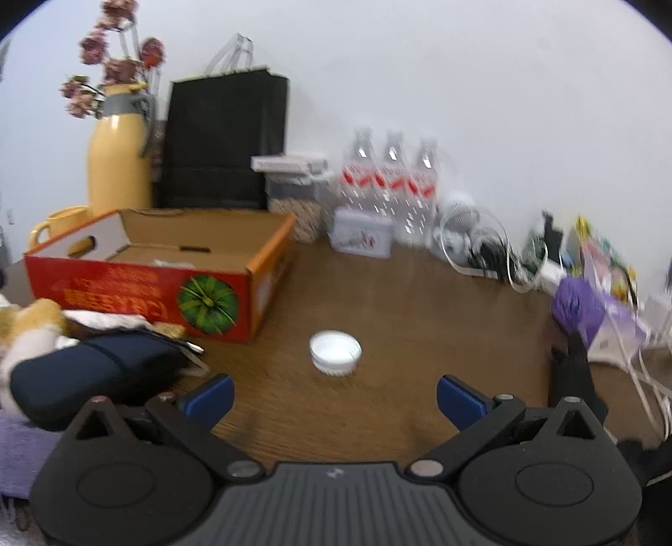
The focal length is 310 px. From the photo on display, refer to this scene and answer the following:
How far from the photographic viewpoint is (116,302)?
0.253m

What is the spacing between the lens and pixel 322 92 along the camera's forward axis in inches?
20.83

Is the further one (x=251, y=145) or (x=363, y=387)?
(x=251, y=145)

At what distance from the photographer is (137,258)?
0.416 meters

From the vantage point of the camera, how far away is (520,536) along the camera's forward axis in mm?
32

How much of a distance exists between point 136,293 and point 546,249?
657 mm

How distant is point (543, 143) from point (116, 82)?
2.881 feet

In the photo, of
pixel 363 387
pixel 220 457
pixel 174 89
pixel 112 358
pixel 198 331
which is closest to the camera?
pixel 220 457

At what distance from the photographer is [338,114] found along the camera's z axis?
54.6 cm

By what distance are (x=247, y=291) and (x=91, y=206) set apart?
1.561 ft

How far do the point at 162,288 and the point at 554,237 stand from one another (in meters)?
0.656

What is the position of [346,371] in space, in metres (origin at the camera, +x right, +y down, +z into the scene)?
(0.008, 0.055, 0.247)

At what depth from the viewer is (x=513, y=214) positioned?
560 millimetres

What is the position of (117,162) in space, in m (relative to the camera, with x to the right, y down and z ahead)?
(-0.392, -0.253, 0.417)

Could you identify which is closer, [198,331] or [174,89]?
[198,331]

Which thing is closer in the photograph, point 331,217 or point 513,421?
point 513,421

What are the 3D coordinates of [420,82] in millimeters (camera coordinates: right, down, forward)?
(165, -432, 484)

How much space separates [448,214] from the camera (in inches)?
20.79

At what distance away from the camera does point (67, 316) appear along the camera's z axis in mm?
186

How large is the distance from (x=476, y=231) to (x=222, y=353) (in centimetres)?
50.8

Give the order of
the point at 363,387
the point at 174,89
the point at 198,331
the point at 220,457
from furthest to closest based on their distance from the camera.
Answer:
the point at 174,89, the point at 198,331, the point at 363,387, the point at 220,457

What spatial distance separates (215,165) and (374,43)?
1.327 ft

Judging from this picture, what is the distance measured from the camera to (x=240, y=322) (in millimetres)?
256
